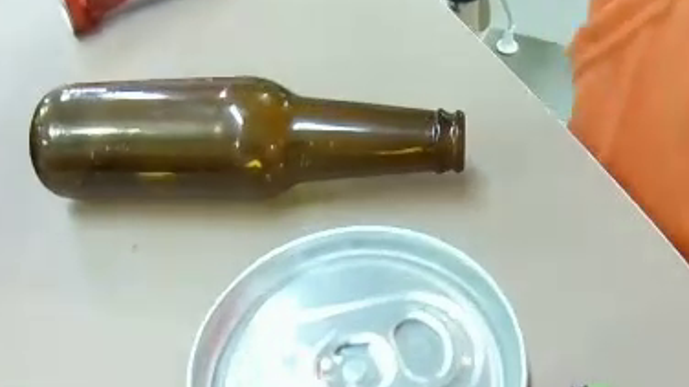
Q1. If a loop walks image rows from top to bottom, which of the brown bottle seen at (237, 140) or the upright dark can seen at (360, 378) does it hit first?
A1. The brown bottle.

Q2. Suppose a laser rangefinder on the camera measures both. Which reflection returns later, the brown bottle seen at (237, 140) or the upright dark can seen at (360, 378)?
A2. The brown bottle.

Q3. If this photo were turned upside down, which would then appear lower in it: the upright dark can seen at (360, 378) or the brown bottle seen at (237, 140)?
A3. The brown bottle.

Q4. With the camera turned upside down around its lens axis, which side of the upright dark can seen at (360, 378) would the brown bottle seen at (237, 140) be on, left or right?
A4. Right.

